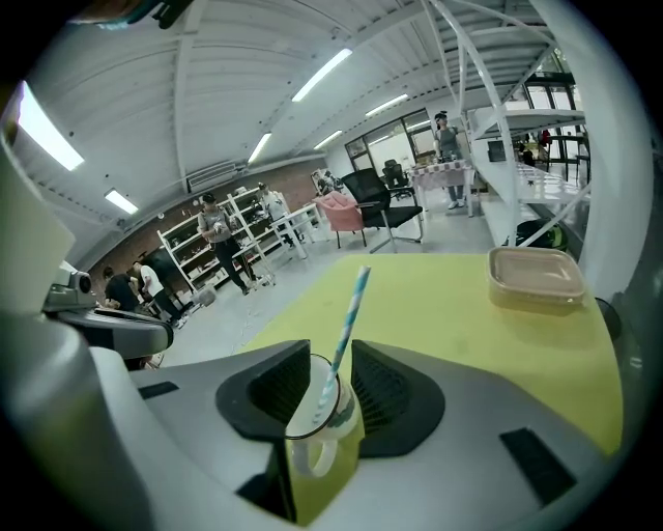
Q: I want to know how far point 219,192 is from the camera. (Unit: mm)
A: 3593 millimeters
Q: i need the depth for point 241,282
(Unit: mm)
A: 2479 millimeters
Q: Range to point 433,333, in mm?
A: 196 millimeters
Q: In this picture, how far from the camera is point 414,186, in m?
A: 1.987 meters
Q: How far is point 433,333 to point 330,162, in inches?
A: 236.0 inches
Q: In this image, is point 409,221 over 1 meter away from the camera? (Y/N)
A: Y
